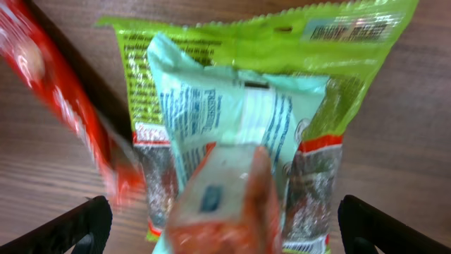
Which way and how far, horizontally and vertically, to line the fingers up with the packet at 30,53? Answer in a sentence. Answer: I'd say 111 mm to the left and 53 mm up.
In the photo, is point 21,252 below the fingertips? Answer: Yes.
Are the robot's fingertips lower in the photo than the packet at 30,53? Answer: Yes.
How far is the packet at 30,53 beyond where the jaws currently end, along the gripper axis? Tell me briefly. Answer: 64 mm forward.
